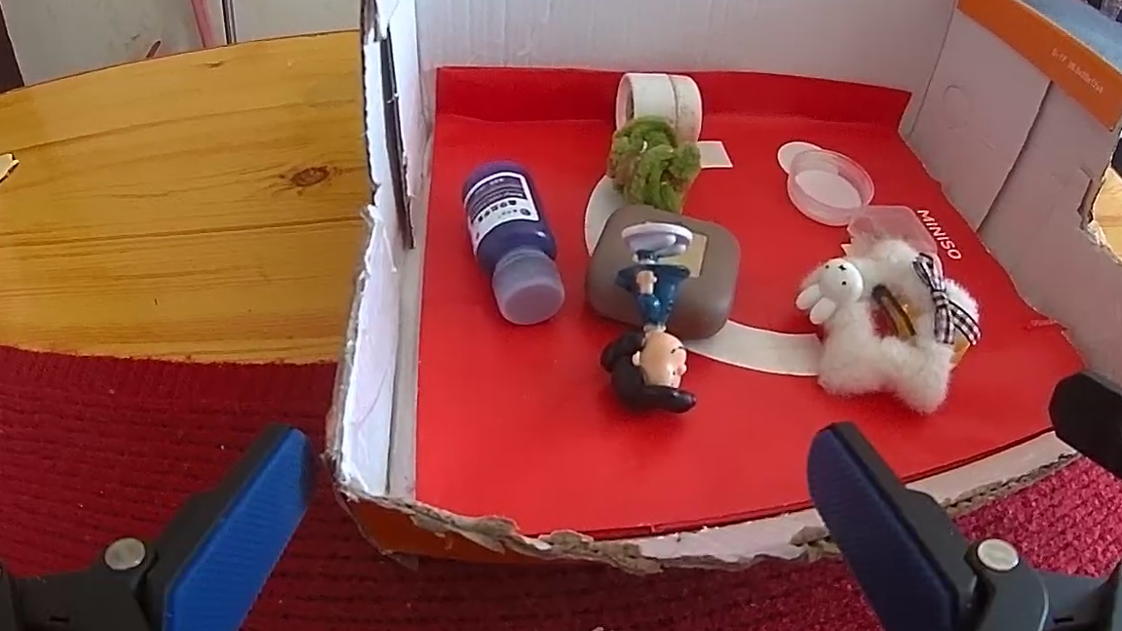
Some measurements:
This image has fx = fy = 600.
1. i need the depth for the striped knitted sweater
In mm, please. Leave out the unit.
not found
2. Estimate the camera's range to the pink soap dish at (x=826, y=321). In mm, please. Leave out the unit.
not visible
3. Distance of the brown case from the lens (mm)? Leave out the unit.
179
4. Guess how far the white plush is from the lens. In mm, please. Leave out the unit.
174
